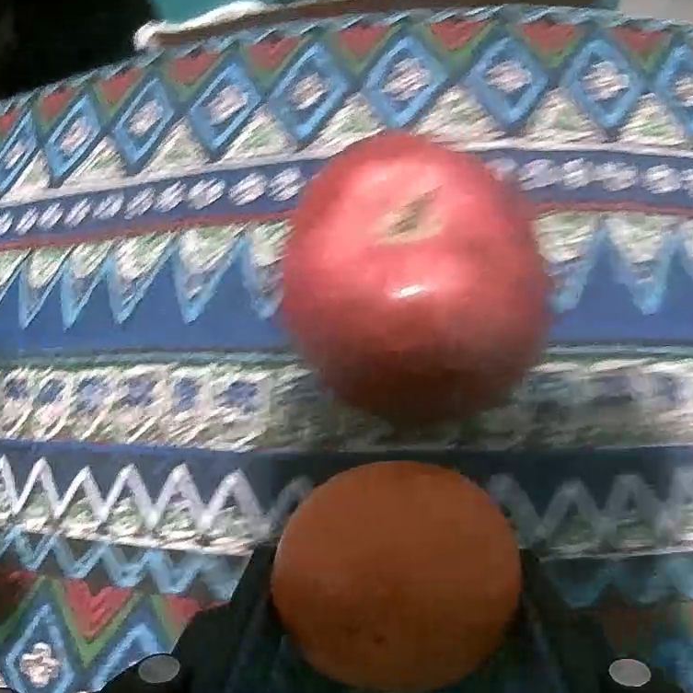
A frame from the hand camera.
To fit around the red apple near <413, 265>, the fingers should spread 6.0 centimeters.
